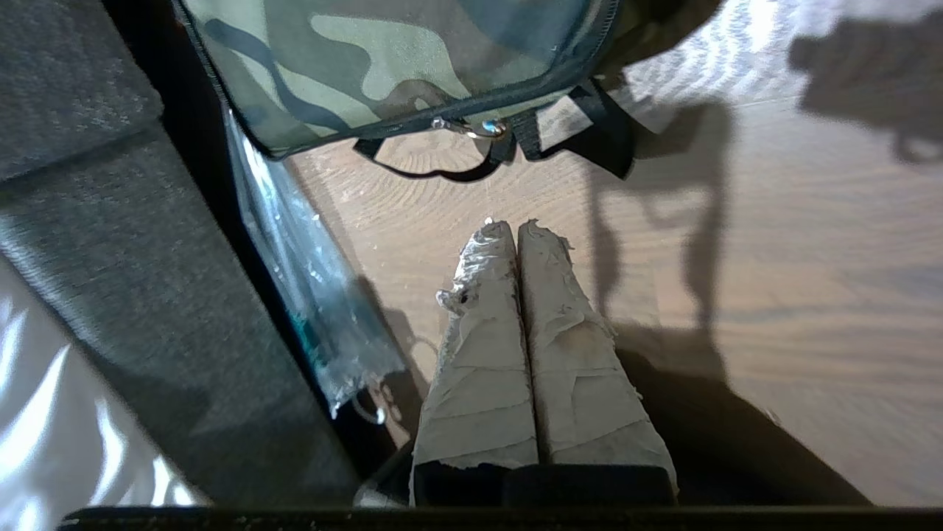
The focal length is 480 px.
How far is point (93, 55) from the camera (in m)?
0.53
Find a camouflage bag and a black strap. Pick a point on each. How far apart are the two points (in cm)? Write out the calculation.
Camouflage bag: at (332, 71), depth ≈ 30.9 cm
Black strap: at (499, 155), depth ≈ 46.3 cm
Offset across the image ≈ 11.8 cm
Depth offset = 46.3 - 30.9 = 15.4 cm
Distance = sqrt(offset across the image^2 + depth offset^2) = sqrt(11.8^2 + 15.4^2) = 19.4 cm
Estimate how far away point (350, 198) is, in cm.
64.4
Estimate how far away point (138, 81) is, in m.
0.57
